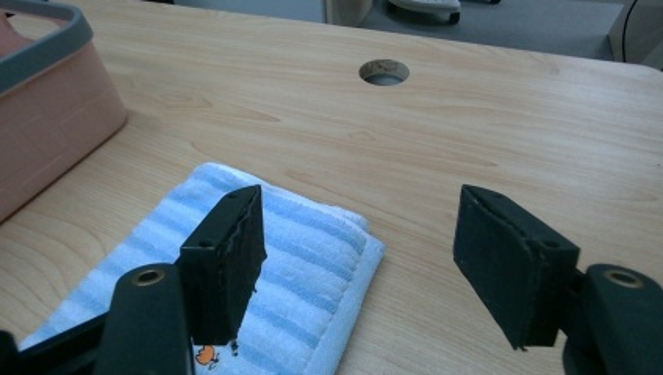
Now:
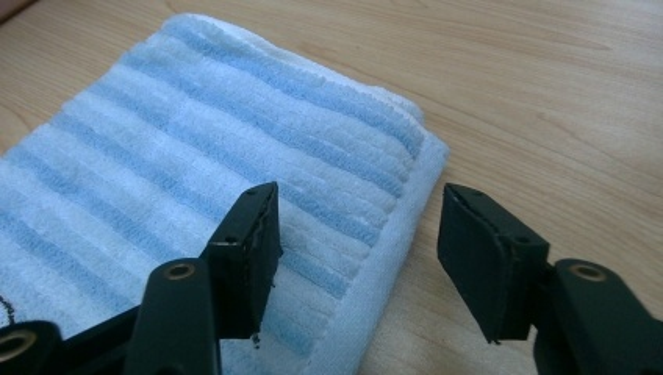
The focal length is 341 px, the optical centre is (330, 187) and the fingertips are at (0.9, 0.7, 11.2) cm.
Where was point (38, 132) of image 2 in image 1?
[118, 249]
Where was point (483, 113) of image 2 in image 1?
[411, 216]
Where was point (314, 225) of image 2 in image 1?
[298, 301]
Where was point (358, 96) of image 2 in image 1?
[323, 215]
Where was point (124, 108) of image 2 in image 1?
[173, 230]
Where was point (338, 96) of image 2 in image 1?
[311, 215]
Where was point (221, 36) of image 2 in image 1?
[235, 180]
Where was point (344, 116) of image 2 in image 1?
[314, 229]
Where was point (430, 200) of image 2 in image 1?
[373, 280]
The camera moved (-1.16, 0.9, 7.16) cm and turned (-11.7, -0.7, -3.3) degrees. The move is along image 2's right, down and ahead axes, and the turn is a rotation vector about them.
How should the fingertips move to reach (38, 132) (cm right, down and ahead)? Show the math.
Same point in image 1: (118, 249)
Lens distortion: small
Corrected for the turn = (118, 249) rotated by (11.7, 0.7, 3.3) degrees = (125, 167)
Parallax in x = 125 - 38 = 87 px
Pixels from centre = 125 - 330 = -205 px
Depth = (focal length * move right - pixels from centre * move ahead) / parallax = (341 * (-1.16) - (-205) * 7.16) / 87 = (-395.56 - (-1467.8)) / 87 = 1072.24 / 87 = 12.3 cm
Right of the camera ~ -10.7 cm
Down from the camera ~ -2.0 cm
From the fingertips = (right, down, depth) - fingertips = (-10.7, -2.0, 12.3) - (0.9, 0.7, 11.2) = (-11.6, -2.7, 1.1) cm
Is that point where the fingertips would close? no
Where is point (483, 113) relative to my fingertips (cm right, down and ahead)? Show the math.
Same point in image 1: (411, 216)
Lens distortion: small
Corrected for the turn = (411, 216) rotated by (11.7, 0.7, 3.3) degrees = (416, 151)
Parallax in x = 416 - 483 = -67 px
Pixels from centre = 416 - 330 = 86 px
Depth = (focal length * move right - pixels from centre * move ahead) / parallax = (341 * (-1.16) - 86 * 7.16) / (-67) = (-395.56 - 615.76) / (-67) = -1011.32 / (-67) = 15.1 cm
Right of the camera = (x - centre x) * depth / focal length = (483 - 330) * 15.1 / 341 = 6.8 cm
Down from the camera = (y - centre y) * depth / focal length = (113 - 187) * 15.1 / 341 = -3.3 cm
From the fingertips = (right, down, depth) - fingertips = (6.8, -3.3, 15.1) - (0.9, 0.7, 11.2) = (5.9, -4.0, 3.9) cm
Is that point where the fingertips would close? no
